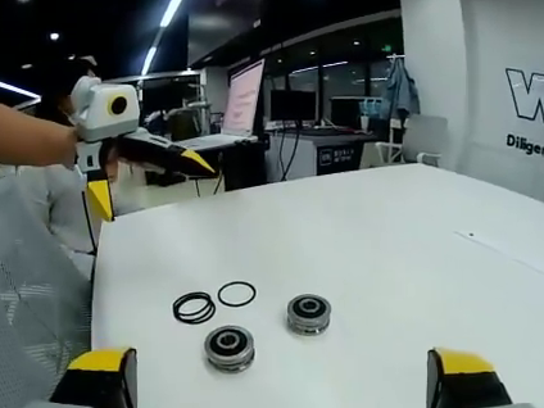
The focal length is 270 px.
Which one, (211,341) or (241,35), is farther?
(241,35)

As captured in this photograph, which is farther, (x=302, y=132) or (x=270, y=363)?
(x=302, y=132)

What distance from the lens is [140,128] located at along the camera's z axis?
1.080 ft

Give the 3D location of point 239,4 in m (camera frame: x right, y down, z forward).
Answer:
(-0.088, -0.544, 0.587)

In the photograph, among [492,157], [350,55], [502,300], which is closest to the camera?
[502,300]

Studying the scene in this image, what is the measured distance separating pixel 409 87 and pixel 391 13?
166.8cm

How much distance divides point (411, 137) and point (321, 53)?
8.756ft

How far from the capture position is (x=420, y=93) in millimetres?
2134

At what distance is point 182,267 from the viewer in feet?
1.133

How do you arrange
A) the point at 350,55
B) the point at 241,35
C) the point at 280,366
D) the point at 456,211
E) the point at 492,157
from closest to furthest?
1. the point at 280,366
2. the point at 456,211
3. the point at 241,35
4. the point at 492,157
5. the point at 350,55

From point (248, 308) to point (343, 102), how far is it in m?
3.576

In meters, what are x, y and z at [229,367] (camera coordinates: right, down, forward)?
(-0.035, 0.129, 0.186)

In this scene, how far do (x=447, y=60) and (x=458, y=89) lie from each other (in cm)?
28.2

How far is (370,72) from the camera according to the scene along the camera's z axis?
3.408 m

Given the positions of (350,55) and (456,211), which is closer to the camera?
(456,211)

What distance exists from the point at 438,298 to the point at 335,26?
4.459 m

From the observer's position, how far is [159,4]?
2.730 metres

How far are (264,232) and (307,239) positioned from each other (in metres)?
0.072

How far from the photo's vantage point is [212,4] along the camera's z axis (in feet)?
2.336

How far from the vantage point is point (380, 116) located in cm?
241.9

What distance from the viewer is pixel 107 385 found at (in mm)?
88

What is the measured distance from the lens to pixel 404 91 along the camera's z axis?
2.109m

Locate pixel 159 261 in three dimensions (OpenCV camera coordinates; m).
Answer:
(-0.162, 0.080, 0.361)
